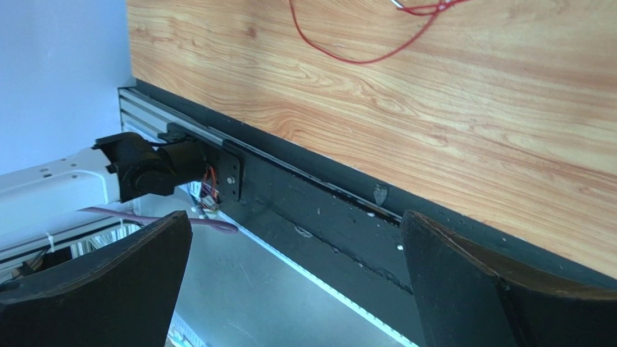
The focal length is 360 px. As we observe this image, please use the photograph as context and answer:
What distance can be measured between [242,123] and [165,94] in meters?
0.219

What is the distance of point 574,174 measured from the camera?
257 mm

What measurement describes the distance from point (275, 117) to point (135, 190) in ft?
0.685

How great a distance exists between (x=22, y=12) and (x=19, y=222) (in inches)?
15.88

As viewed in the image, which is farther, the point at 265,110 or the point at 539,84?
the point at 265,110

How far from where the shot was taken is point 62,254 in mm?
754

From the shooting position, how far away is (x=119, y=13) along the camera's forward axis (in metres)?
0.674

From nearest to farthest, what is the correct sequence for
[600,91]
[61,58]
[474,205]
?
1. [600,91]
2. [474,205]
3. [61,58]

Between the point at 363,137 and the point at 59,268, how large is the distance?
1.017ft

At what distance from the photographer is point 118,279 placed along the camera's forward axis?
0.088m

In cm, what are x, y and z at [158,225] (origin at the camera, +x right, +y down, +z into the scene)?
(-5.0, 1.7, 11.8)

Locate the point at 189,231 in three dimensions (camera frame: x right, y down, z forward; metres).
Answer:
(-0.048, 0.023, 0.145)

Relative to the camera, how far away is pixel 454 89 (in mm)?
296

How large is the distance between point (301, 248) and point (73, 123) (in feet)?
1.814

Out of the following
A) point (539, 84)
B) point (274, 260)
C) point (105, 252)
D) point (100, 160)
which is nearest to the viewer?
point (105, 252)

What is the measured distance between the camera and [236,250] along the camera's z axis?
1.882 ft

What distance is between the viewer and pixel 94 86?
69.7 cm

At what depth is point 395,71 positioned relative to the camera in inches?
12.86

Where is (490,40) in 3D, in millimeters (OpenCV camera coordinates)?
(134, -98, 271)

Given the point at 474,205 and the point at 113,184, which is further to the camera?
the point at 113,184

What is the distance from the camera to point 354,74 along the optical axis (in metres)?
0.356

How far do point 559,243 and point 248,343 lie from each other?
519 mm

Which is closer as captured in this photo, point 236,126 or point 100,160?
point 100,160
